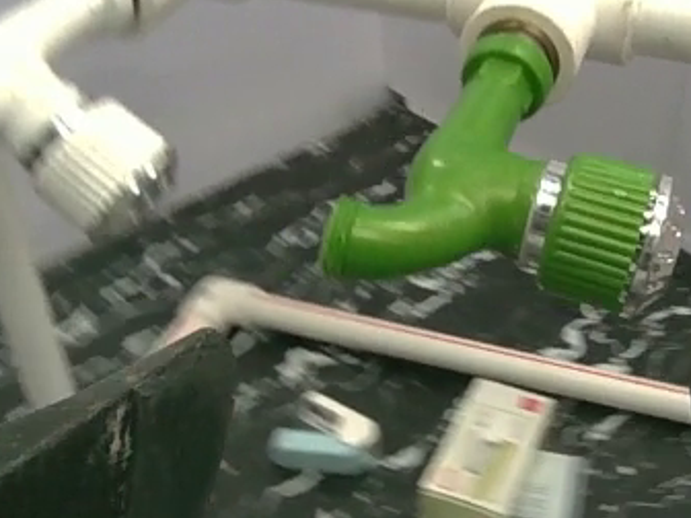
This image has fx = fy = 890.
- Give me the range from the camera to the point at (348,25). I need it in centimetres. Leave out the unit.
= 100.7
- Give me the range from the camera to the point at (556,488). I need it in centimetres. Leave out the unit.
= 58.7
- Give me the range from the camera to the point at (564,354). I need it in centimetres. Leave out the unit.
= 69.5
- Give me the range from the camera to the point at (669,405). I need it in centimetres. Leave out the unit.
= 61.5
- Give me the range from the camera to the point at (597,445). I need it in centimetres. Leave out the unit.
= 62.0
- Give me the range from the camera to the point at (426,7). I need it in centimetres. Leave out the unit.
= 30.7
